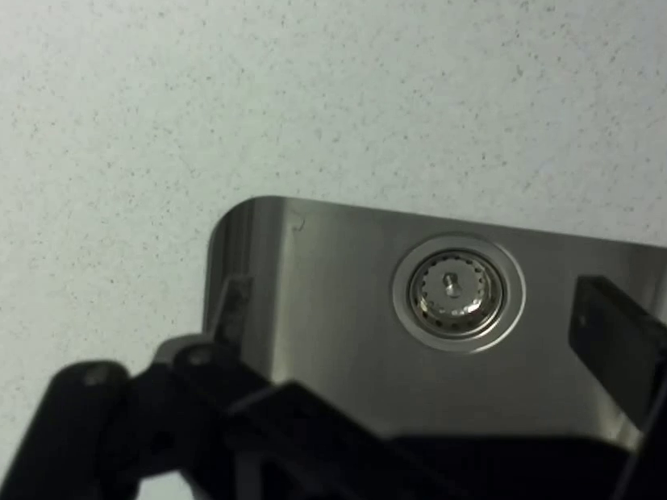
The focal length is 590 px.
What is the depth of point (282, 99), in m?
0.36
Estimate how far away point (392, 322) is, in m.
0.56
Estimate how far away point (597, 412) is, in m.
0.54
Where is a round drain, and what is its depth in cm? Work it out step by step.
Pixel: (456, 276)
Edge pixels: (393, 288), (523, 297)
Size in pixels = √((523 − 393)² + (297 − 288)²) = 130 px
Real size ≈ 11.7 cm
Depth = focal length × real size ÷ size in pixels = 590 × 11.7 ÷ 130 = 53.1 cm
